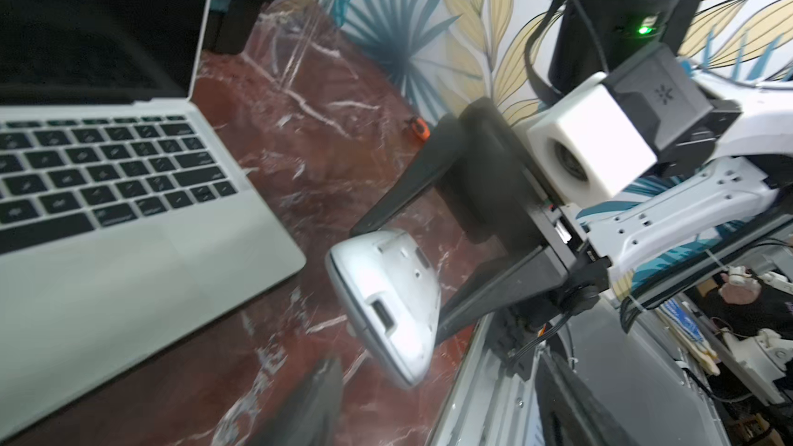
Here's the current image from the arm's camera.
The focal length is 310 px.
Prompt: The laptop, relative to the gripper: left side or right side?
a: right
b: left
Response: b

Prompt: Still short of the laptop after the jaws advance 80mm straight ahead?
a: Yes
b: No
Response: a

